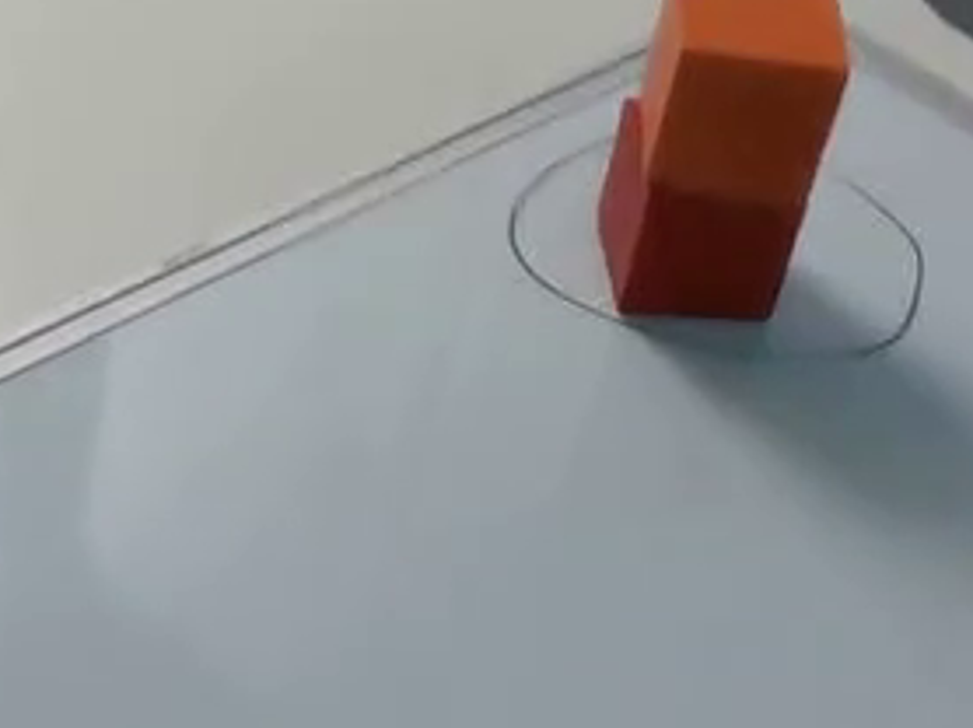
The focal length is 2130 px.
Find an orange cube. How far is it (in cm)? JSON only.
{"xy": [754, 47], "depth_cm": 61.1}
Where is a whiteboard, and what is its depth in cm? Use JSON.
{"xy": [845, 684], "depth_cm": 57.3}
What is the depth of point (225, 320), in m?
0.658
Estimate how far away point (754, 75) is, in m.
0.610
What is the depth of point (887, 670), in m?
0.578
